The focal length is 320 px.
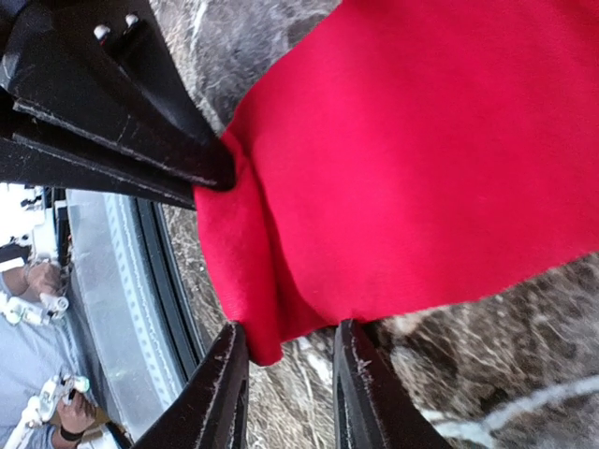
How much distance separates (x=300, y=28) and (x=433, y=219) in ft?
0.235

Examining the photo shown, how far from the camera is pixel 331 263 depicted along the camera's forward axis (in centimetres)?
8.7

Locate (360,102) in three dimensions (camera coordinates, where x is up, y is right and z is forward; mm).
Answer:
(30, 17, 73)

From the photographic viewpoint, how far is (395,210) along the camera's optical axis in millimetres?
71

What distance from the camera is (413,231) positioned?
0.068 metres

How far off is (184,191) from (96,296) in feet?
1.279

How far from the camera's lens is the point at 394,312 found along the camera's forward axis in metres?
0.076

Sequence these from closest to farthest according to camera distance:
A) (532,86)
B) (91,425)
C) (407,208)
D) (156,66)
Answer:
(532,86)
(407,208)
(156,66)
(91,425)

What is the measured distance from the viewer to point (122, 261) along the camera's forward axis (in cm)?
24.9

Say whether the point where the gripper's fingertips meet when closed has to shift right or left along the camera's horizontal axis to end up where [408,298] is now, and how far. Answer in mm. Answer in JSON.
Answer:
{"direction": "right", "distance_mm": 27}

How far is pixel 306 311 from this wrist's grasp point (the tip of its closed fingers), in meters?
0.016

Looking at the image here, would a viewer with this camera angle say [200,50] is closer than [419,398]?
No

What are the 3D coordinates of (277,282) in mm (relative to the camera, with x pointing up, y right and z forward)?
(-18, -4, 100)

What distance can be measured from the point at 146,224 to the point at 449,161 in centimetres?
18.9

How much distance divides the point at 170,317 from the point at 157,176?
0.424 ft

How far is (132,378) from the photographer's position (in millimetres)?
307

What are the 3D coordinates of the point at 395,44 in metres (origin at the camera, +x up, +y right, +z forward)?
(0.042, 0.025, 0.064)

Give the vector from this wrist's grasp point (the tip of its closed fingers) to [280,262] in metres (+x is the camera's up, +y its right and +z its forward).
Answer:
(0.018, -0.004, 0.019)

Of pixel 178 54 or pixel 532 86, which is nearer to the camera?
pixel 532 86

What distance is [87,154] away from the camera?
0.069 m

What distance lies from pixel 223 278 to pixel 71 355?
36.76 inches

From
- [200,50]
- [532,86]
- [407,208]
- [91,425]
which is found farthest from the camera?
[91,425]

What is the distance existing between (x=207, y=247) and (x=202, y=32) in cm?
10.5

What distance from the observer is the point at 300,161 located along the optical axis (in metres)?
0.090

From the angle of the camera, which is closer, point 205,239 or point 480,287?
point 480,287

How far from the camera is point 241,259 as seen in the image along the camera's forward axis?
3.83 inches

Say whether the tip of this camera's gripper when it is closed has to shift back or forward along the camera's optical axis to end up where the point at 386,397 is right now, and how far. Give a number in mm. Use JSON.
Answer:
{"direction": "back", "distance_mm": 32}
